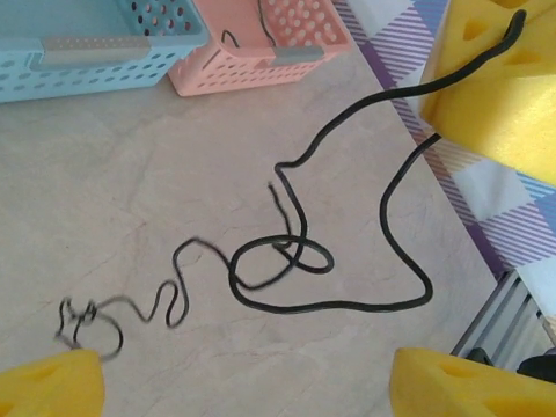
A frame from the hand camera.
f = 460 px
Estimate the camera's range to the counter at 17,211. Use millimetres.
I'd say 298mm.

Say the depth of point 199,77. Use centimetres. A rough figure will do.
40cm or so.

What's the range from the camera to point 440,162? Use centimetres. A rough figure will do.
Maybe 76cm.

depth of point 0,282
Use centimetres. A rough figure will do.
About 28cm from the camera.

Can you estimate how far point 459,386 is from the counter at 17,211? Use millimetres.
The distance is about 305mm.

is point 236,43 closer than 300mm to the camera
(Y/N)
N

